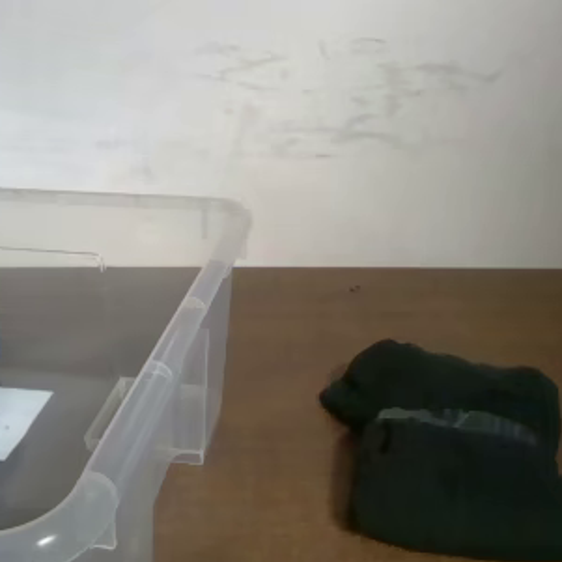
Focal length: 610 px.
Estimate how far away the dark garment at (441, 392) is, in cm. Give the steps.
True size: about 13.7 cm
Endpoints: (336, 381), (557, 406)
Size in the image = sqrt((557 - 336)^2 + (406 - 381)^2) = 222 px
Depth = focal length * true size / size in the image = 610 * 13.7 / 222 = 37.6 cm
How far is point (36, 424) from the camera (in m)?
0.39
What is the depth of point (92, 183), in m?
0.59
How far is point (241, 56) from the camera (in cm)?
54.0
